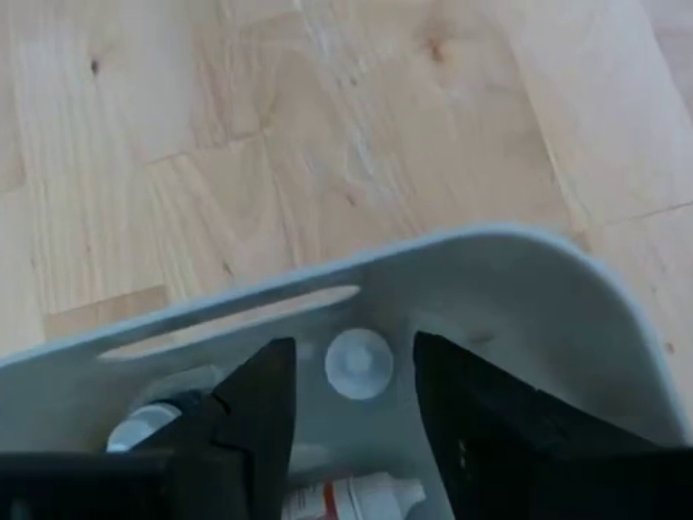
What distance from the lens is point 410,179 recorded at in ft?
0.526

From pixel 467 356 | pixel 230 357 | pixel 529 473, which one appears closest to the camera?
pixel 529 473

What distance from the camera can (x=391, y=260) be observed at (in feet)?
0.257

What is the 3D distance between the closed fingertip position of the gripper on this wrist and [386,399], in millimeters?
42

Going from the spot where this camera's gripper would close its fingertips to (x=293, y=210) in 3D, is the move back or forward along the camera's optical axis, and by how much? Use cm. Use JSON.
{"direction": "forward", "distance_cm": 5.0}

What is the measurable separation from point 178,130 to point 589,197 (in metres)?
0.142

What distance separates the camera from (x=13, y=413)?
90mm

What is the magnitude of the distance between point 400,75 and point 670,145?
90 mm

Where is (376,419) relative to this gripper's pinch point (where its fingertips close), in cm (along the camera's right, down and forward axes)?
(0.8, 2.8, 3.3)

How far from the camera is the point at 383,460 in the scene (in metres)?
0.141

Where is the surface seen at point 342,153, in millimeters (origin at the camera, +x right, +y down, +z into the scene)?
(-2, -37, 162)

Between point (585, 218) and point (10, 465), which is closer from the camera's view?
point (10, 465)

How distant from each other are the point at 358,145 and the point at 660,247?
3.98 inches

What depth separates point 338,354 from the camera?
0.137m

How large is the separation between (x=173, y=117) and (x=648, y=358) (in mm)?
158

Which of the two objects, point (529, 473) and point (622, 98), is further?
point (622, 98)

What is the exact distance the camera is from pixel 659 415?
0.079 m

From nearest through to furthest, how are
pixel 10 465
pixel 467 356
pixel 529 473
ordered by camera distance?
pixel 10 465, pixel 529 473, pixel 467 356

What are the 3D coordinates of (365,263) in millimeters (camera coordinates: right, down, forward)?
(3, 1, 75)

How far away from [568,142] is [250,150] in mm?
107

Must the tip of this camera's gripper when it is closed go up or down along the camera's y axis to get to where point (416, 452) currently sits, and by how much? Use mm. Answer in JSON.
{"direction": "down", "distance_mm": 38}

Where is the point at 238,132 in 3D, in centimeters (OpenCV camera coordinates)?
(-3.9, -4.6, 16.5)

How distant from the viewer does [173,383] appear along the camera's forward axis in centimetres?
13.4

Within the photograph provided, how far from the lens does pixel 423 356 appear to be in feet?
0.329

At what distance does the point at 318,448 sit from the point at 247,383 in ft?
0.247

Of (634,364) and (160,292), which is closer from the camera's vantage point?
(634,364)

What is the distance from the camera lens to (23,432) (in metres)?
0.098
